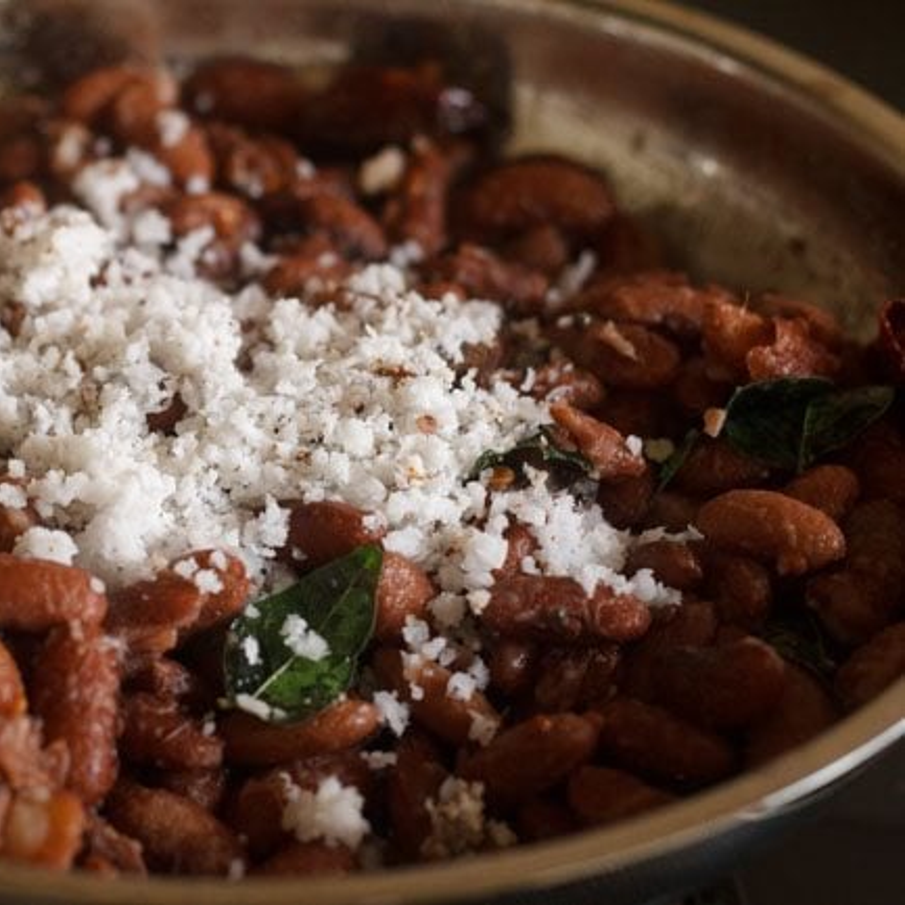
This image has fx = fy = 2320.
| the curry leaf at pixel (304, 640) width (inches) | 0.5 |
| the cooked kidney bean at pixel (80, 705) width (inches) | 0.3 |
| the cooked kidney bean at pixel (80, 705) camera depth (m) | 0.229 |
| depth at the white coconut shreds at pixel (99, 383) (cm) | 26.5 |
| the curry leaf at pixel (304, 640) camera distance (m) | 0.242 |
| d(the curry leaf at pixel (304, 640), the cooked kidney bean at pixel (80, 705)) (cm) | 2.7 |
